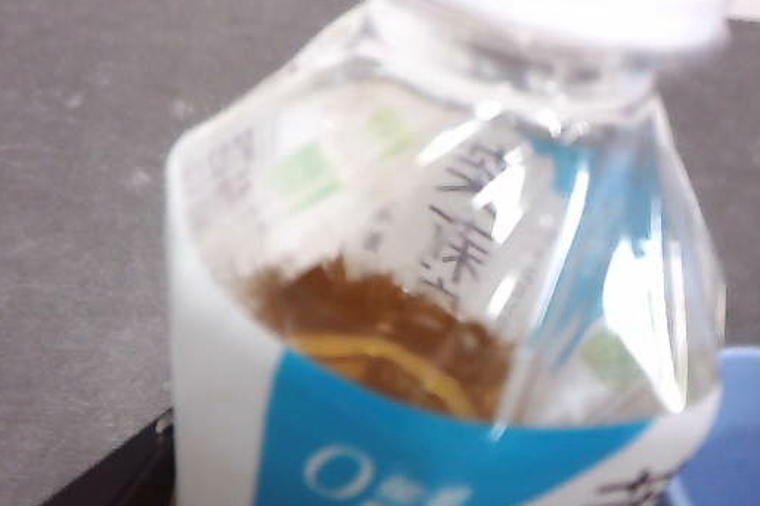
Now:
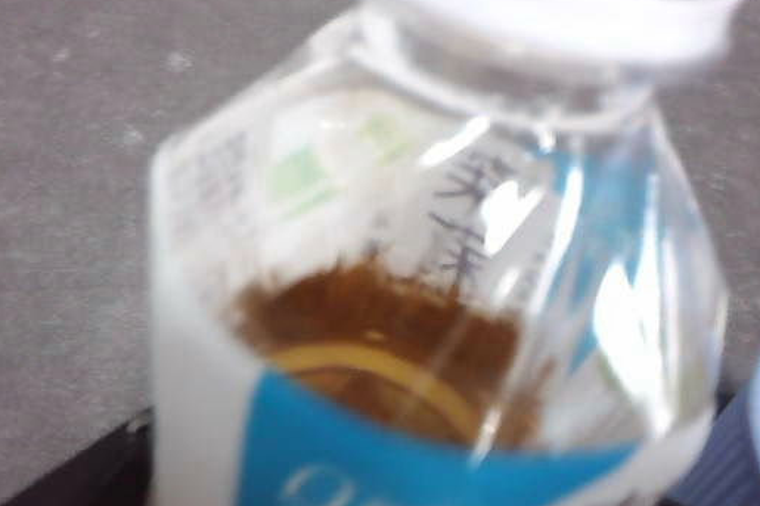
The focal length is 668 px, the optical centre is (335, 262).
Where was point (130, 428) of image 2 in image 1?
[157, 428]
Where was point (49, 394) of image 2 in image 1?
[65, 411]
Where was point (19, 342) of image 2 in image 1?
[38, 364]
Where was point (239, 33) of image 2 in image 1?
[238, 82]
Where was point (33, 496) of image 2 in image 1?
on the gripper
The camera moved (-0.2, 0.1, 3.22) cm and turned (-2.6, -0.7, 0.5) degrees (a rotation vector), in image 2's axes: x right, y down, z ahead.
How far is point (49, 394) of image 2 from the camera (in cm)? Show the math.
Match in image 1: (65, 411)
Lens distortion: small
Without the rotation = (65, 411) rotated by (2.6, 0.7, -0.5) degrees = (78, 381)
Parallax in x = 78 − 49 = 29 px
Pixels from centre = 78 − 335 = -257 px
Depth = (focal length × move right − pixels from centre × move ahead) / parallax = (668 × (-0.2) − (-257) × 3.22) / 29 = (-133.6 − (-827.54)) / 29 = 693.94 / 29 = 23.9 cm
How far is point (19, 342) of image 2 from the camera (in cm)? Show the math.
Match in image 1: (38, 364)
Lens distortion: small
Without the rotation = (38, 364) rotated by (2.6, 0.7, -0.5) degrees = (50, 335)
Parallax in x = 50 − 19 = 31 px
Pixels from centre = 50 − 335 = -285 px
Depth = (focal length × move right − pixels from centre × move ahead) / parallax = (668 × (-0.2) − (-285) × 3.22) / 31 = (-133.6 − (-917.7)) / 31 = 784.1 / 31 = 25.3 cm
